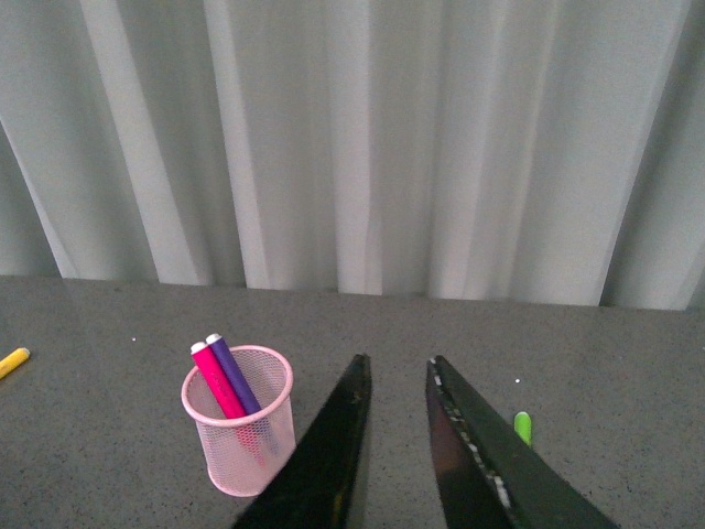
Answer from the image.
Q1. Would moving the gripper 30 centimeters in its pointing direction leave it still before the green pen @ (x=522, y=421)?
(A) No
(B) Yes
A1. (A)

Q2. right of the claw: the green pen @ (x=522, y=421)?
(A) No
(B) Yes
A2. (B)

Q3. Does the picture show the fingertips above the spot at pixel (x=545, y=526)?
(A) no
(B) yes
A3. (B)

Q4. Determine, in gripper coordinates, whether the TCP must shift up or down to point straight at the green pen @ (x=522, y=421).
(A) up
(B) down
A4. (B)

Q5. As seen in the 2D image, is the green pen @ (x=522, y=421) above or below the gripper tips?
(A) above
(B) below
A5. (B)

